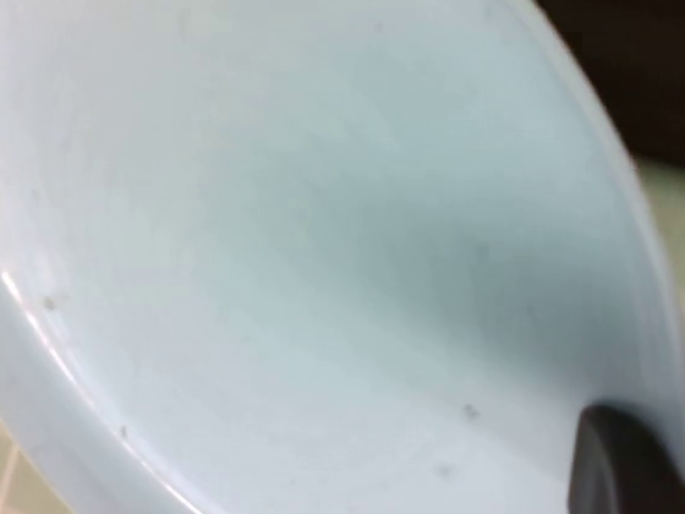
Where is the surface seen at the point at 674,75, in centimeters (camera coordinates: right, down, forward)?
(14.8, -8.1, 33.4)

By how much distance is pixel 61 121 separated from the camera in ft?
0.61

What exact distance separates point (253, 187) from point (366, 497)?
0.08m

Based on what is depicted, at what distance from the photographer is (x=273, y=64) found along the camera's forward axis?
5.73 inches

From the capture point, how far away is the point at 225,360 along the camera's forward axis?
194 millimetres

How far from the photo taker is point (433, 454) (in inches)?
6.60

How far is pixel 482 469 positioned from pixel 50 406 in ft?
0.44

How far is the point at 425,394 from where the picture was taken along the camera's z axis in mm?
164

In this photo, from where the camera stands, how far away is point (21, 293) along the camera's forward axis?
21.9 centimetres

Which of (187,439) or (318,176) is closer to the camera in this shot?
(318,176)

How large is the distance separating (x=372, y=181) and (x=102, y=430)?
0.13 metres

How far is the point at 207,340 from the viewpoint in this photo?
0.19 m

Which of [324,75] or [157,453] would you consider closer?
[324,75]

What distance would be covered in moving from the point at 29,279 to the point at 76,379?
33 millimetres

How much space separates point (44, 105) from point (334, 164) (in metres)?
0.08

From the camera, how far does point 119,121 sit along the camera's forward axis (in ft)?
0.58

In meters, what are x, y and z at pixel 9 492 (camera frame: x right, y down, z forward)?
(-0.182, 0.129, 0.407)

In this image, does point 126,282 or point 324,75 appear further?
point 126,282

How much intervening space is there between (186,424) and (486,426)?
93mm

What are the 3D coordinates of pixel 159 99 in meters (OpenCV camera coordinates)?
(-0.041, -0.036, 0.168)

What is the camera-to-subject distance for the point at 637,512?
0.274 feet
